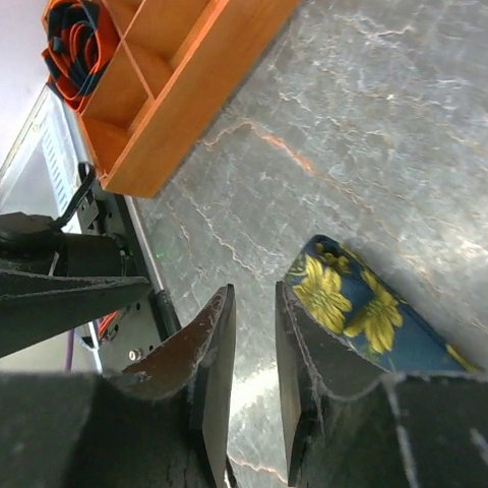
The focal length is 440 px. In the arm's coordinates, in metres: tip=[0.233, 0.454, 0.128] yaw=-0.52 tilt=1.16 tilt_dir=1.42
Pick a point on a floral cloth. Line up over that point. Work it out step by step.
Floral cloth: at (349, 300)
Where the gripper would land: (374, 297)
Gap right in the picture ≈ -0.008 m
Gap up in the picture ≈ -0.001 m
Picture right, in the arm's axes = (cos(yaw), sin(yaw)) = (cos(-0.52), sin(-0.52)) = (0.868, -0.497)
Picture up, in the arm's axes = (-sin(yaw), cos(yaw)) = (0.497, 0.868)
Move = gap right · picture right + gap up · picture up = -0.008 · (0.868, -0.497) + (-0.001) · (0.497, 0.868) = (-0.007, 0.003) m
New position = tip + move = (0.233, 0.454) + (-0.007, 0.003) = (0.226, 0.457) m
Distance to move = √((-0.007)² + 0.003²) = 0.008 m
Lined up before the move (within 0.02 m)? 0.008 < 0.02, so yes
